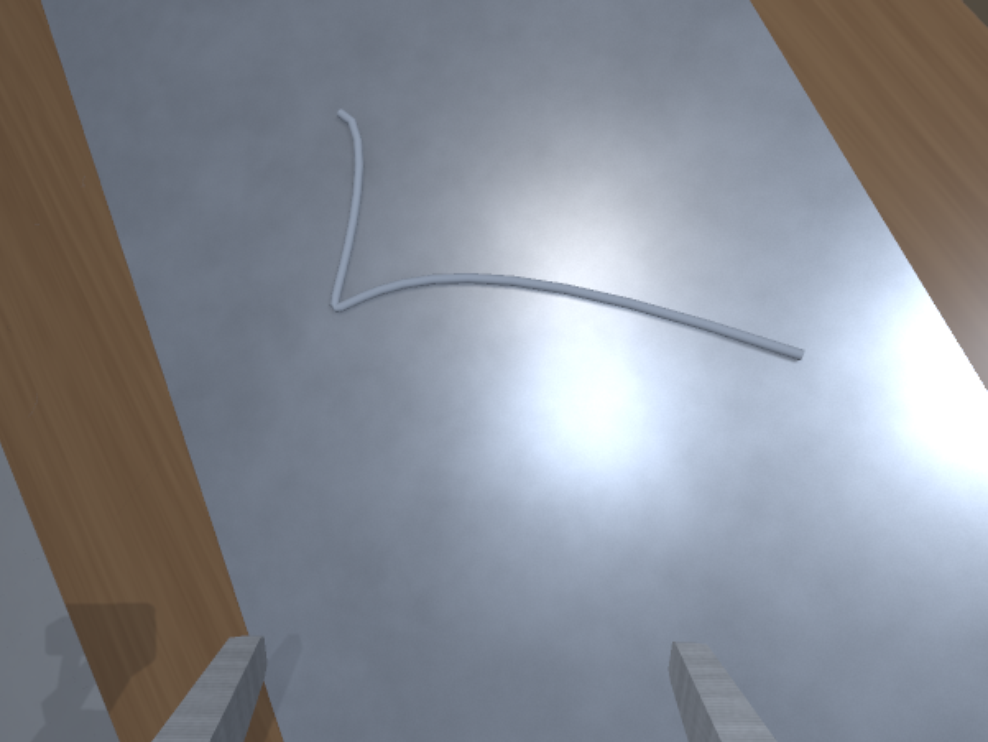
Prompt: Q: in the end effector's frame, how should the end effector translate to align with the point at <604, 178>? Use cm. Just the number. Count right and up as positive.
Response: [6.9, 4.8]

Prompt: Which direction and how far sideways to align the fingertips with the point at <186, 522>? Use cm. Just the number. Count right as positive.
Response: -16.4

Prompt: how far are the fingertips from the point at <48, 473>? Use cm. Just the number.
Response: 40.8

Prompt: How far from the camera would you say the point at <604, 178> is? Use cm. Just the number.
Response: 35.9

